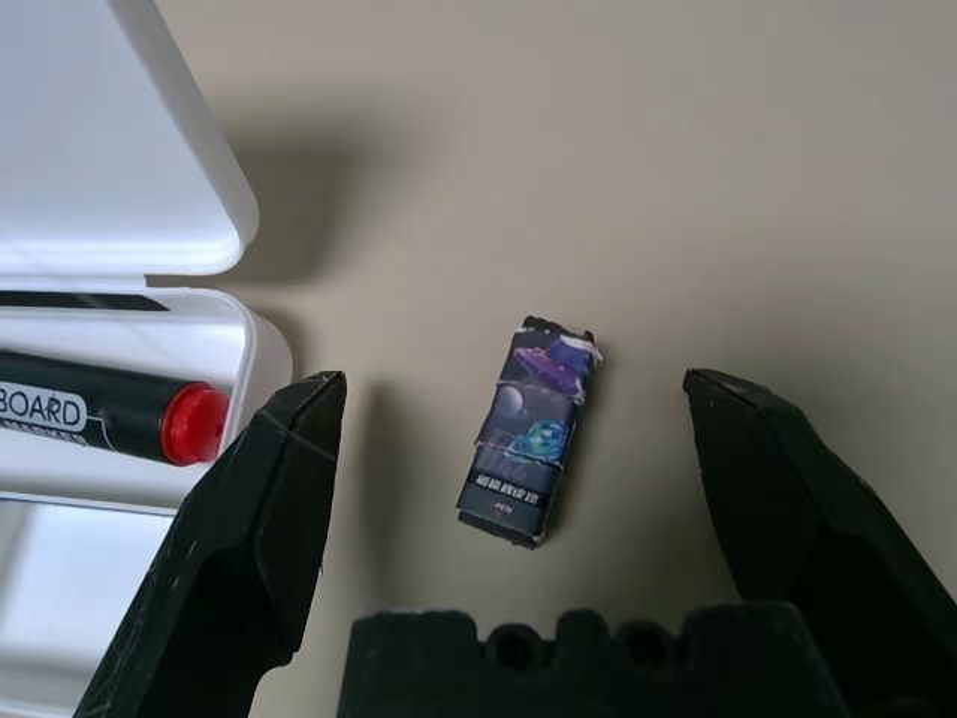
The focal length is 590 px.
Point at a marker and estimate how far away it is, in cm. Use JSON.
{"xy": [154, 418], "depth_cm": 11.7}
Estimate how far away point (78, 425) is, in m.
0.12
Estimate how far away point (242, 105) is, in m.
0.17
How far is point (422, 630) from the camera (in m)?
0.06
